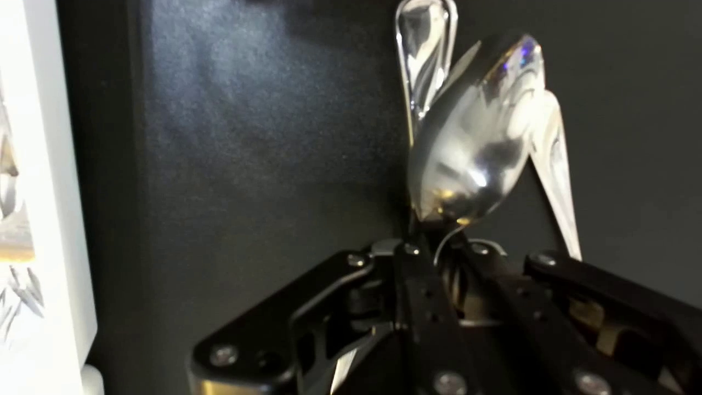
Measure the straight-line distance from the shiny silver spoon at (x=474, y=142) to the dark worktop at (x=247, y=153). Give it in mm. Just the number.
91
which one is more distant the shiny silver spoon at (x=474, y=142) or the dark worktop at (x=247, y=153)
dark worktop
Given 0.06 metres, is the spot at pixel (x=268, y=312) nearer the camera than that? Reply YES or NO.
NO
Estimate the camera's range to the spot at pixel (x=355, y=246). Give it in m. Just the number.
0.189
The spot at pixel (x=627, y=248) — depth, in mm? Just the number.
201
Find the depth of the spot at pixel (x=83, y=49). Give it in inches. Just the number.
5.9
